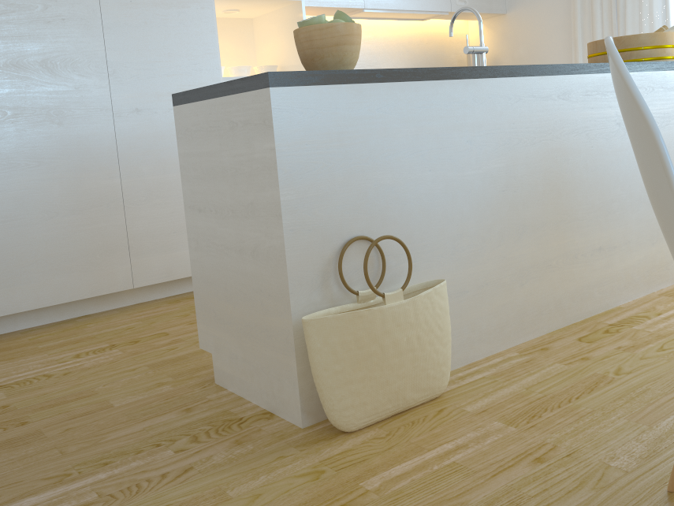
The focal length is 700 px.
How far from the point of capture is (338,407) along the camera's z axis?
182 cm

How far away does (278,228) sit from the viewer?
184 cm

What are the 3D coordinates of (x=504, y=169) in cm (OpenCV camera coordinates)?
(56, -28, 232)

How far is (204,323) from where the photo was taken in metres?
2.31

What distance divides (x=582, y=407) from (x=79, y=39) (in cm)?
265

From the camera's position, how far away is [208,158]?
6.86 feet

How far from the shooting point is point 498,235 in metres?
2.33

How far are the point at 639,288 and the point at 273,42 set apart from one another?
2.55 meters

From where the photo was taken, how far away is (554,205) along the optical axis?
2.50 metres

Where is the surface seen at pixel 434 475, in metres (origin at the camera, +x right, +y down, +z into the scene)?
(0.22, 0.50, 1.61)

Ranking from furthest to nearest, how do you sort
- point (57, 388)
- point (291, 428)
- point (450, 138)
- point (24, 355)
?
point (24, 355)
point (57, 388)
point (450, 138)
point (291, 428)

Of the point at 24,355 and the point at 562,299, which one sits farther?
the point at 24,355

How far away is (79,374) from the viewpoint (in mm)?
2524

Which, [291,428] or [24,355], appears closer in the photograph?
[291,428]

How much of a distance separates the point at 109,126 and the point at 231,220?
5.15 feet

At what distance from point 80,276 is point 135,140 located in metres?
0.70

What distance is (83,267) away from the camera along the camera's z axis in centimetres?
330

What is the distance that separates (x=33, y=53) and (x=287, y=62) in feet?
5.02

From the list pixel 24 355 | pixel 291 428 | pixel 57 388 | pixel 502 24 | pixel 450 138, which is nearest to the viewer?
pixel 291 428

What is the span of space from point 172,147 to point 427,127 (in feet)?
5.91

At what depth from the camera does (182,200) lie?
3567 millimetres

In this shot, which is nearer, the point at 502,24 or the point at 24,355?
the point at 24,355

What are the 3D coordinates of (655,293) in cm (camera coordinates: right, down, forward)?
(132, 17, 292)
